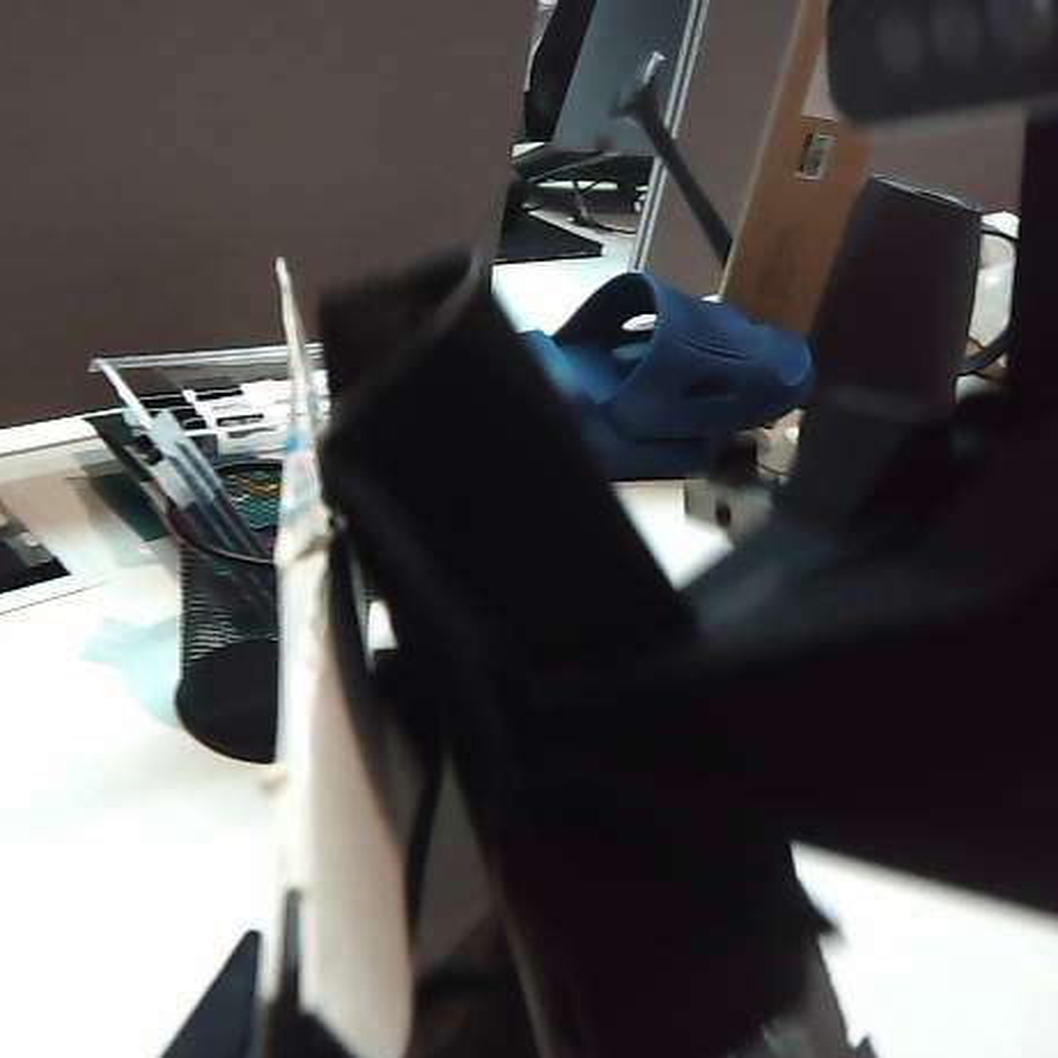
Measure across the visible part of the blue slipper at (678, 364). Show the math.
True span ≈ 12.5 cm
Opposite edges: (625, 277), (722, 435)
Apparent span = √((722 - 625)² + (435 - 277)²) = 185 px
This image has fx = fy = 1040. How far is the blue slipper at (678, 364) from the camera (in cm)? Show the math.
Depth = focal length × true span / apparent span = 1040 × 12.5 / 185 = 70.3 cm
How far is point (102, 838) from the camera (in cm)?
39.0
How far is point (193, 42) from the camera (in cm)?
58.0
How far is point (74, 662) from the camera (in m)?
0.48
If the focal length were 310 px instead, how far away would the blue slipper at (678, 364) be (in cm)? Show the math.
Depth = focal length × true span / apparent span = 310 × 12.5 / 185 = 20.9 cm
